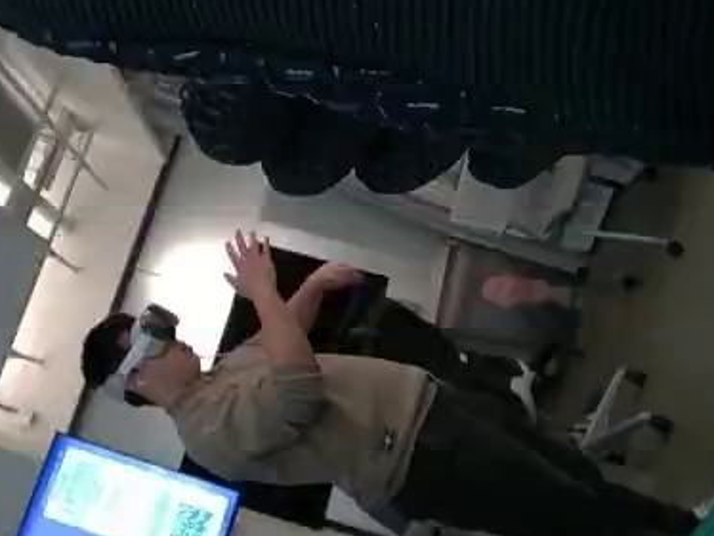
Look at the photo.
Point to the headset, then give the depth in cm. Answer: <151, 334>, 145 centimetres
